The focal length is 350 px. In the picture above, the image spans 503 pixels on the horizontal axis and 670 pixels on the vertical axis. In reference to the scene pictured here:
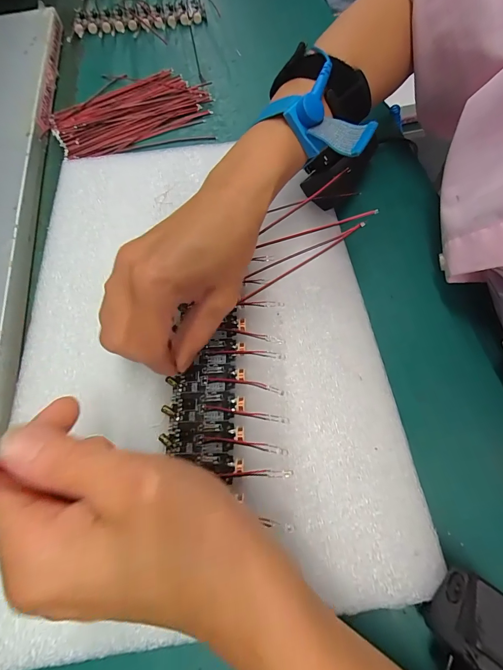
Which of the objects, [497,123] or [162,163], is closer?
[497,123]

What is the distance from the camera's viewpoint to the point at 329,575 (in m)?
0.19

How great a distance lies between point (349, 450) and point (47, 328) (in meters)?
0.20

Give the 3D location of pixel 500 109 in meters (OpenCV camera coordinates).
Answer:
(0.136, -0.124, 0.168)

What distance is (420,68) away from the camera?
0.670 ft

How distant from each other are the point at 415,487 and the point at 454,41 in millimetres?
253

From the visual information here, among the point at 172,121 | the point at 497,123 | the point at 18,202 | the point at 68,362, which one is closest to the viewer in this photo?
the point at 497,123

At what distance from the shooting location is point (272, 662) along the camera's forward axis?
0.422 feet

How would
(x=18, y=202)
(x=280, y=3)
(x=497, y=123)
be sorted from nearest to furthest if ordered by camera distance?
(x=497, y=123), (x=18, y=202), (x=280, y=3)

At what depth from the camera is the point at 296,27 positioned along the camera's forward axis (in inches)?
29.21

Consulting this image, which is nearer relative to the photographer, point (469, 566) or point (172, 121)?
point (469, 566)

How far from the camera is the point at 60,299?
24.1 centimetres

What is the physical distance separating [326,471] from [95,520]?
11.5 cm

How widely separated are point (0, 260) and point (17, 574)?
206 millimetres

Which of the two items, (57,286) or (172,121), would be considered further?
(172,121)

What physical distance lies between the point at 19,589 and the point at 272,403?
126mm

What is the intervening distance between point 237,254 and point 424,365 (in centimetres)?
13.9

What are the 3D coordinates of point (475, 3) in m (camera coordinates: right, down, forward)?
(0.127, -0.189, 0.165)

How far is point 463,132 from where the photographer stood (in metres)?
0.19

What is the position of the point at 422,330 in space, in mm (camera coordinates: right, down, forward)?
(112, -7, 231)

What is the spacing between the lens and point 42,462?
0.14 m

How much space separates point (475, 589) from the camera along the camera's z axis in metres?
0.16

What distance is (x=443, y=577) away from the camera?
181mm
